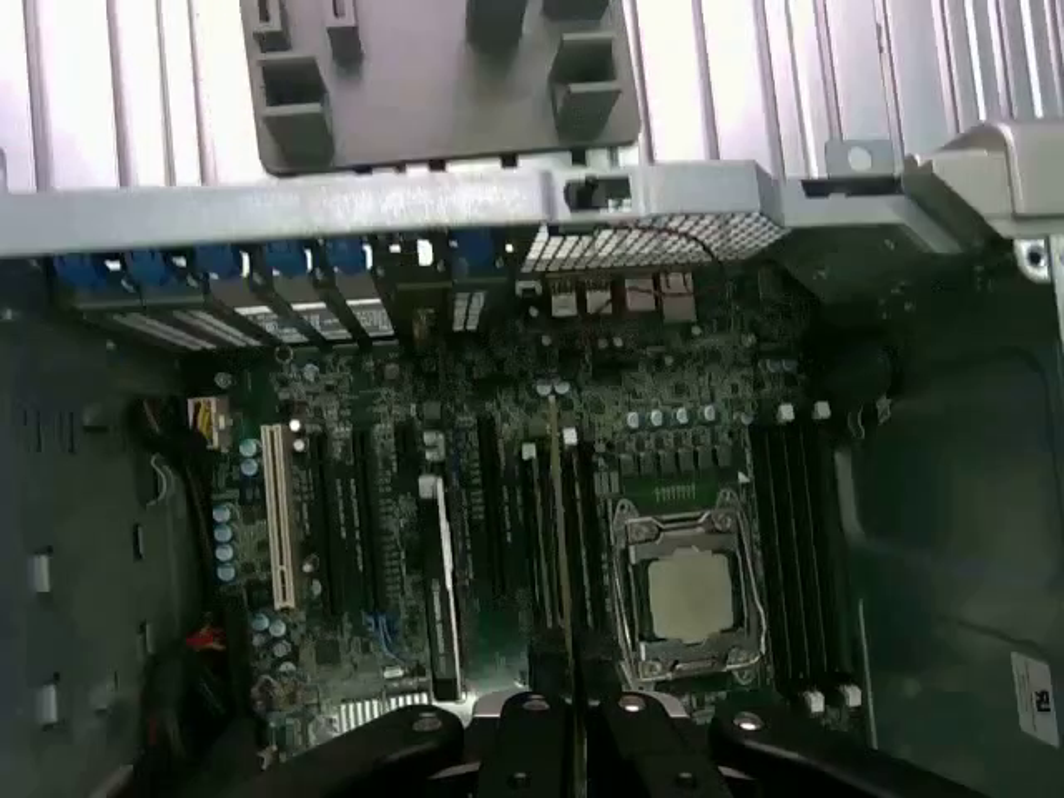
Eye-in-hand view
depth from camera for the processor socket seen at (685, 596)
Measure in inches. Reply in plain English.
13.1 inches.
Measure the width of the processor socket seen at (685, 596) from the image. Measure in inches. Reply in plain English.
Somewhere near 2.9 inches.
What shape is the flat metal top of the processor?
It is roughly square.
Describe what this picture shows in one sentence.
A black gripper reaches into an open computer case, over a green motherboard with a processor, memory slots and expansion slots.
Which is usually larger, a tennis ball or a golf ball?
A tennis ball is larger than a golf ball.
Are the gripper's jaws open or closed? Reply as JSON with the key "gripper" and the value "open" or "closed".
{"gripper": "closed"}
